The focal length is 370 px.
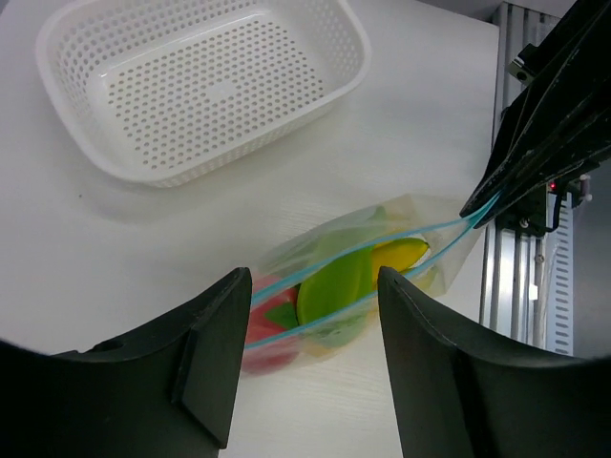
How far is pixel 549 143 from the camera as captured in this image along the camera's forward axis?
176mm

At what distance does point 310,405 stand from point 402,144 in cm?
36.1

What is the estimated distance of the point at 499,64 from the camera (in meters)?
0.598

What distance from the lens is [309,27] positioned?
1.741ft

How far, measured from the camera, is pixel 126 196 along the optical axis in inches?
17.67

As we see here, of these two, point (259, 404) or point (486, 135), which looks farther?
point (486, 135)

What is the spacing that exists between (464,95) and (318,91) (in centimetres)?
23.0

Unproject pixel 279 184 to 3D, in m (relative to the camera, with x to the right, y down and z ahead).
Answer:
(-0.040, -0.058, 0.483)

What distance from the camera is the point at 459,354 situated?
0.230ft

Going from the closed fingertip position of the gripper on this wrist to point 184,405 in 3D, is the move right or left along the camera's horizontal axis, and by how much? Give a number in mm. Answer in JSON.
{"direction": "left", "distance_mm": 27}

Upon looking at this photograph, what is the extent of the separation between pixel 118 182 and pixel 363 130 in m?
0.327

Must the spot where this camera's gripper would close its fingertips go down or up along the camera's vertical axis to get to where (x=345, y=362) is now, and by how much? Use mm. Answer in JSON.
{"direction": "down", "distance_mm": 137}

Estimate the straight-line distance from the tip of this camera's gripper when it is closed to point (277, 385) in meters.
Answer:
0.315

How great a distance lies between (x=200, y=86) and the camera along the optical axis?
498mm

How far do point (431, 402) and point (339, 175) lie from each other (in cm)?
43.5

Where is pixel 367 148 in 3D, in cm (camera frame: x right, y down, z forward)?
(7.9, -11.3, 51.7)

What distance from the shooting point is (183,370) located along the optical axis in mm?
75

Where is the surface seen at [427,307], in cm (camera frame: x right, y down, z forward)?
(3.3, 2.2, 10.4)

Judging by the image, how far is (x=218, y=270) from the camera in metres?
0.443

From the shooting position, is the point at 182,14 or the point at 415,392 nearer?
the point at 415,392

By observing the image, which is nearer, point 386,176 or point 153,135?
point 153,135

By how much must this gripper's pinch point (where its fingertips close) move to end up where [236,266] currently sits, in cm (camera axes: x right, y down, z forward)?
(-9.0, 2.5, 29.8)

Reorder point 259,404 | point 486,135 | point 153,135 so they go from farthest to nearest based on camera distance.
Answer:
point 486,135, point 153,135, point 259,404

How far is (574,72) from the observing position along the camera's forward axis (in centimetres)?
16.0

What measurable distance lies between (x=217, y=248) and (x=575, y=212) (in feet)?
1.683

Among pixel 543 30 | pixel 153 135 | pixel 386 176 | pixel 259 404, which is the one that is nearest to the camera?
pixel 259 404

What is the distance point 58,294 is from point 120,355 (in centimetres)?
42.8
